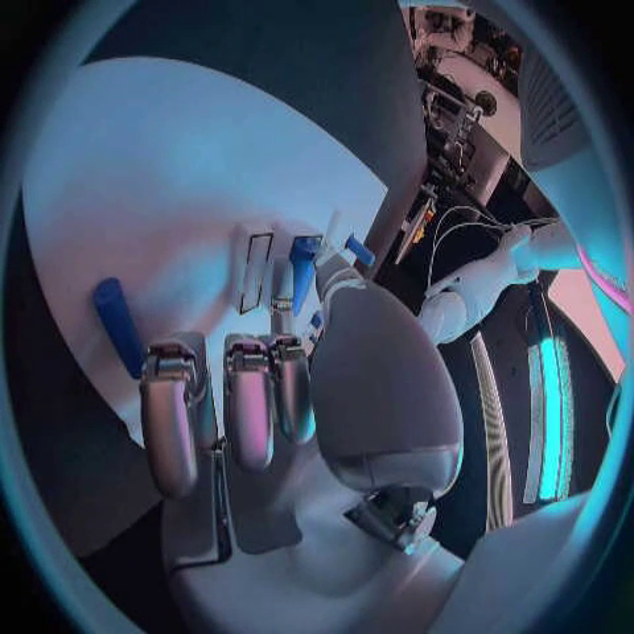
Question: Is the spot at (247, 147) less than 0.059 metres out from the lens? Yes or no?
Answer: no

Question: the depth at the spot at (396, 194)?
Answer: The camera is 33.8 centimetres from the spot at (396, 194).

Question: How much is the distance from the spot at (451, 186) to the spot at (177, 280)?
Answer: About 75.8 centimetres apart.

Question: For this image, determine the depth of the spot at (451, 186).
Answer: I'd estimate 44.9 centimetres.

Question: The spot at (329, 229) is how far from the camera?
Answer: Estimated at 19.0 centimetres.

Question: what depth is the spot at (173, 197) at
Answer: Approximately 6.1 centimetres.

